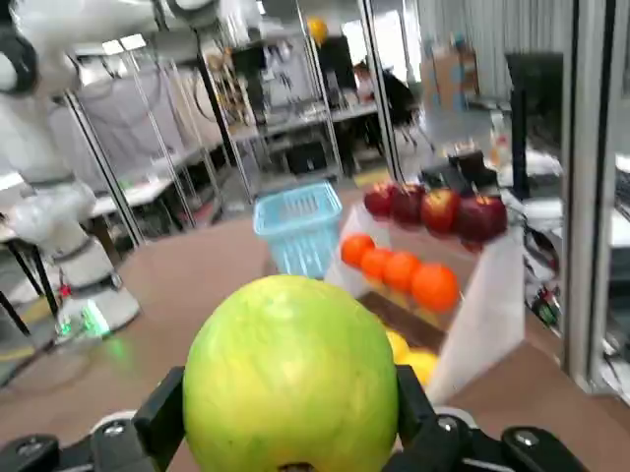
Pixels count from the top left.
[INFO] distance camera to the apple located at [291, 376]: 10.7 centimeters
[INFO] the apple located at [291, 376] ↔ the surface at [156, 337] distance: 93.3 centimeters
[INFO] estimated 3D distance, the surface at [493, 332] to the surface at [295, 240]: 50.4 centimeters
